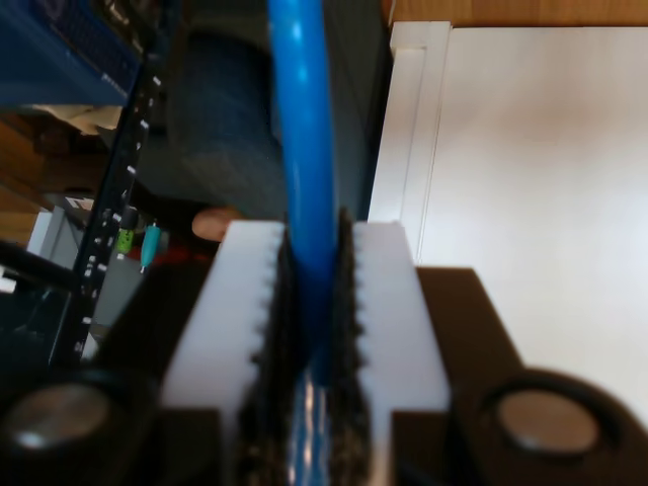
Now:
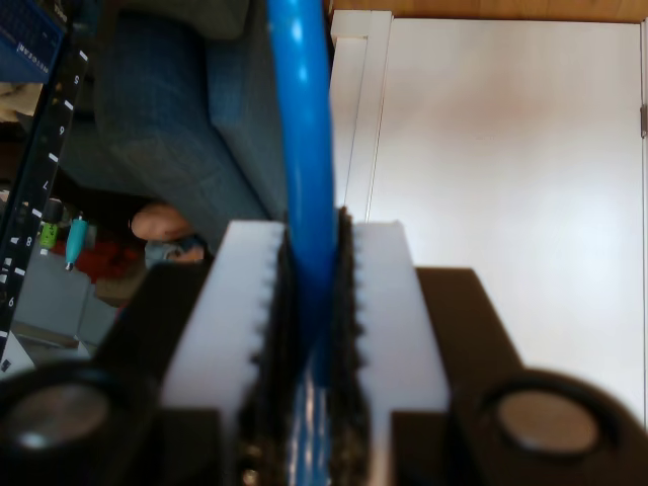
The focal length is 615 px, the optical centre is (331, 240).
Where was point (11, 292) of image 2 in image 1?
[95, 284]
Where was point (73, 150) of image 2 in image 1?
[148, 162]
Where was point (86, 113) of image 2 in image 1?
[161, 128]
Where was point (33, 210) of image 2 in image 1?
[114, 214]
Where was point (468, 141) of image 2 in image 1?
[526, 148]
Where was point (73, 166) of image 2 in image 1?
[148, 177]
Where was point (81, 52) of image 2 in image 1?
[155, 77]
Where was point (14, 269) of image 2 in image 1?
[97, 265]
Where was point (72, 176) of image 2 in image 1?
[146, 186]
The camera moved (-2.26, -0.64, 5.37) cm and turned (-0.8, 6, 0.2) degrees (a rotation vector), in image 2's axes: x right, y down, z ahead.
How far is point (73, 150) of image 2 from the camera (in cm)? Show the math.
Same point in image 1: (148, 162)
Lens distortion: small
Corrected for the turn = (148, 162) rotated by (0.8, -6, -0.2) degrees = (75, 151)
Parallax in x = 75 - 73 = 2 px, too small to triangulate
Depth by eye ≈ 176.0 cm
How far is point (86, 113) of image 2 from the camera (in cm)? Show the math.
Same point in image 1: (161, 128)
Lens distortion: small
Corrected for the turn = (161, 128) rotated by (0.8, -6, -0.2) degrees = (88, 116)
Parallax in y = 116 - 113 = 3 px, too small to triangulate
Depth by eye ≈ 166.8 cm
